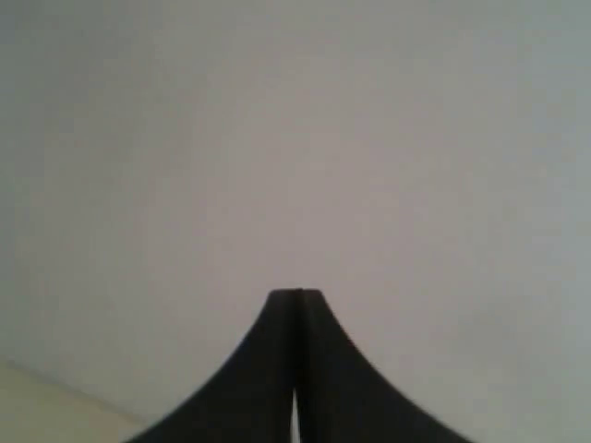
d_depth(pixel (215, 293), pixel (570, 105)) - 9.3 centimeters
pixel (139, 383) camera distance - 63.7 centimeters
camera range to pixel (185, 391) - 63.0 centimeters
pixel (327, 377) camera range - 7.6 centimeters
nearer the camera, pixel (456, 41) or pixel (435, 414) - pixel (456, 41)
